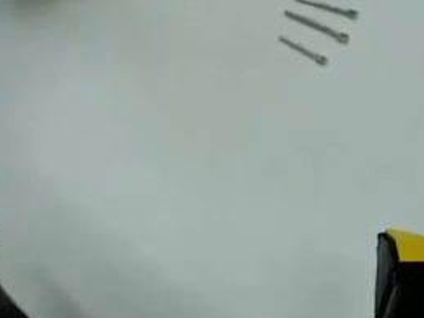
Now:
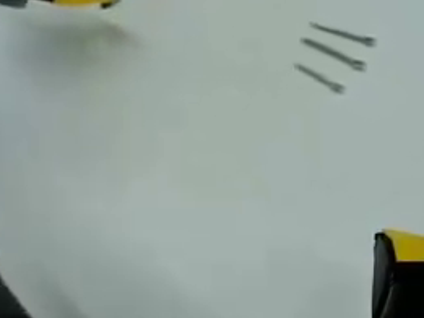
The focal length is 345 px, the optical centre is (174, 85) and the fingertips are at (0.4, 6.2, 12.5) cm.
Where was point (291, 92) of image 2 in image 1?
[277, 66]
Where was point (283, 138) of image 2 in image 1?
[269, 112]
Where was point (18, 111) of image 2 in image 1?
out of view
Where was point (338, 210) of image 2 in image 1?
[327, 190]
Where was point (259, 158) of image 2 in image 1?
[245, 133]
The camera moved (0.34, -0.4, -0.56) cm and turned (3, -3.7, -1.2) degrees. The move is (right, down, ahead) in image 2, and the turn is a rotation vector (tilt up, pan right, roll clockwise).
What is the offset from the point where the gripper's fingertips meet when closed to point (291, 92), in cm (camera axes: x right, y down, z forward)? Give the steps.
Same point in image 1: (277, 66)
Lens distortion: too large to triangulate
Estimated depth: about 22.0 cm
Right of the camera: about 7.8 cm
Down from the camera: about 0.5 cm
Offset = (right, down, depth) - fingertips = (7.8, 0.5, 22.0) - (0.4, 6.2, 12.5) = (7.4, -5.7, 9.5) cm
Would the fingertips close on that exact spot? no
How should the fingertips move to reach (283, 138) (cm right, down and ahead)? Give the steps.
Same point in image 1: (269, 112)
Lens distortion: too large to triangulate
Estimated depth: about 19.8 cm
Right of the camera: about 6.5 cm
Down from the camera: about 3.2 cm
Offset = (right, down, depth) - fingertips = (6.5, 3.2, 19.8) - (0.4, 6.2, 12.5) = (6.1, -3.0, 7.3) cm
Would the fingertips close on that exact spot? no
